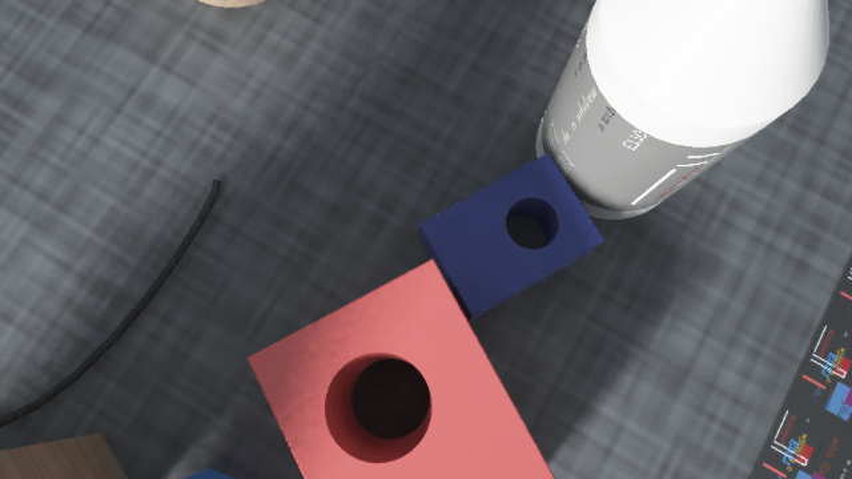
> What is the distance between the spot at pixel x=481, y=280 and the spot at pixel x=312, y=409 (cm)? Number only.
8.6
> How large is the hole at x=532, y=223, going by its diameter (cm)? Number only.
2.1
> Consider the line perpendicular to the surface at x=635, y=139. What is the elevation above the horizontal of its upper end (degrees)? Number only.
0
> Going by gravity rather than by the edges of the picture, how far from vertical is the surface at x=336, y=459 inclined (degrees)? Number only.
90
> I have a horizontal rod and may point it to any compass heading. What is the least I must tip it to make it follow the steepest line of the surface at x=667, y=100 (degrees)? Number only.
56
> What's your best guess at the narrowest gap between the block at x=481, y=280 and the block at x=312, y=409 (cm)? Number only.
0.6
